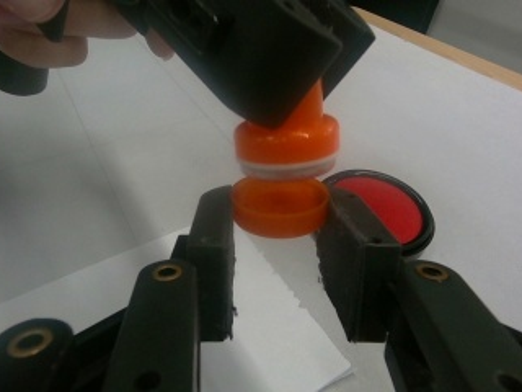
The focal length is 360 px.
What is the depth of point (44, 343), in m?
0.06
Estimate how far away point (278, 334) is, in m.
0.16
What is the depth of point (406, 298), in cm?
6.7
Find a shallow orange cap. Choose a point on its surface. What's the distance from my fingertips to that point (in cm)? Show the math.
Where the fingertips would meet: at (273, 222), depth ≈ 11.2 cm
Shallow orange cap: at (281, 208), depth ≈ 8.3 cm
Ahead = object depth − fingertip depth = 8.3 − 11.2 = -2.9 cm
Right of the fingertips ≈ 0.0 cm
Down from the fingertips ≈ -0.6 cm
Total distance = √(ahead² + right² + down²) = √((-2.9)² + 0.0² + (-0.6)²) = 3.0 cm
